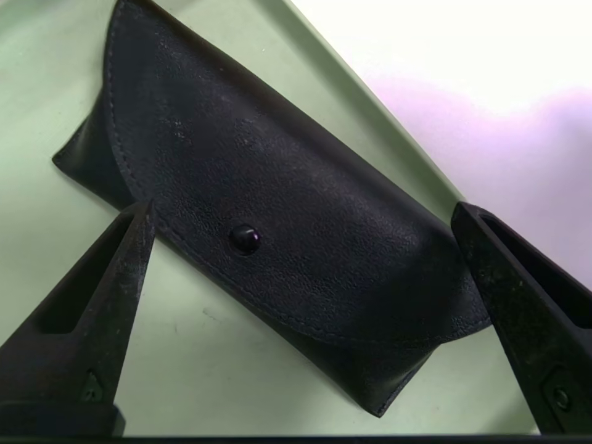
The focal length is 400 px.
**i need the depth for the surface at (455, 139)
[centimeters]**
That's 18.3 centimeters.

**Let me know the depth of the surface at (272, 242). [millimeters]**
Roughly 130 millimeters.

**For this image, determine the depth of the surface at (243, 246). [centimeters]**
Roughly 13.1 centimeters from the viewpoint.

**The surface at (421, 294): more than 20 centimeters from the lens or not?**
no

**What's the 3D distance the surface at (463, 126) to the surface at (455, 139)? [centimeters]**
Roughly 0.7 centimeters.

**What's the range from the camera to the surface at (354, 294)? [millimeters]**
Its depth is about 131 millimeters.

